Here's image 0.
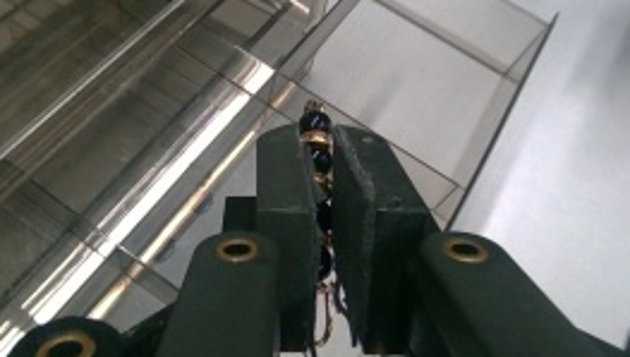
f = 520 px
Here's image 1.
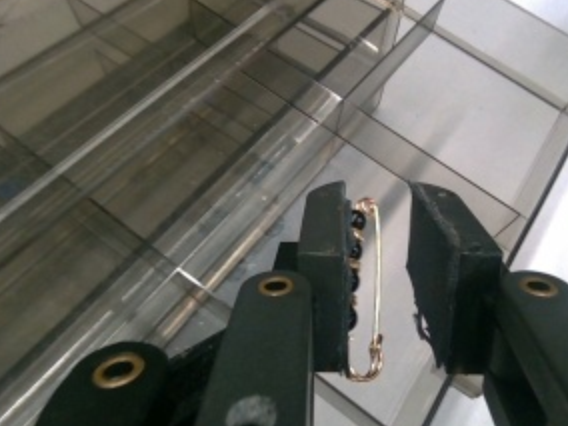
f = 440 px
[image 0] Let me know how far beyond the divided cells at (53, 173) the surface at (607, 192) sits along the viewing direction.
14.7 cm

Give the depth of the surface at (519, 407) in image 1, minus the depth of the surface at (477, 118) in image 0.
-21.5 cm

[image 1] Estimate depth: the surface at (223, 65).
11.9 cm

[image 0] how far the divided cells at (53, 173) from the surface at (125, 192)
3.9 cm

